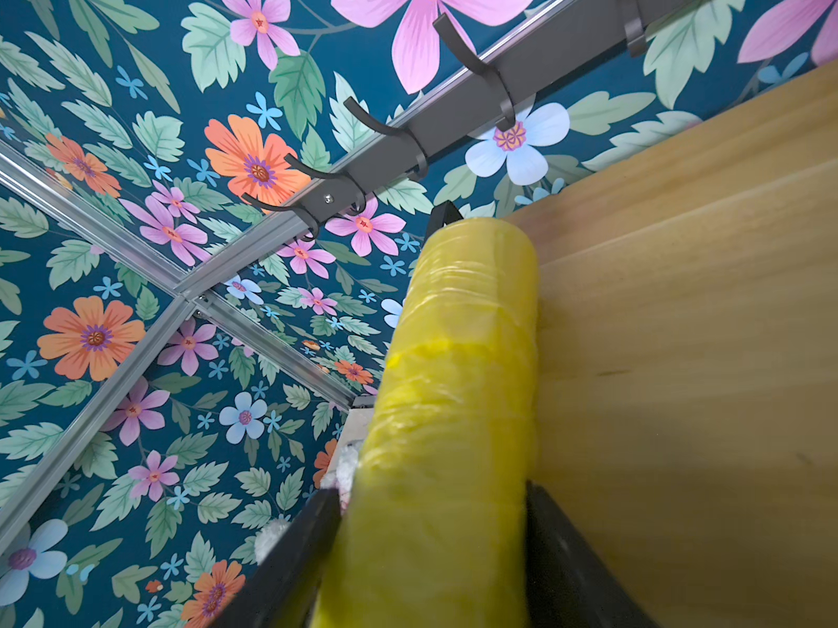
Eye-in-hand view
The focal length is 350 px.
Q: How far would my fingertips travel in a straight line to get to the yellow roll, in centimetres?
A: About 2.9 cm
